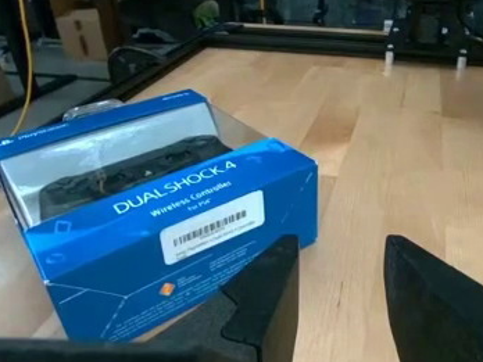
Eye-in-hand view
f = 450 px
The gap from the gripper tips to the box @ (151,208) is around 17 cm.
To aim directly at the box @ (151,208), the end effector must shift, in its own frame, down.
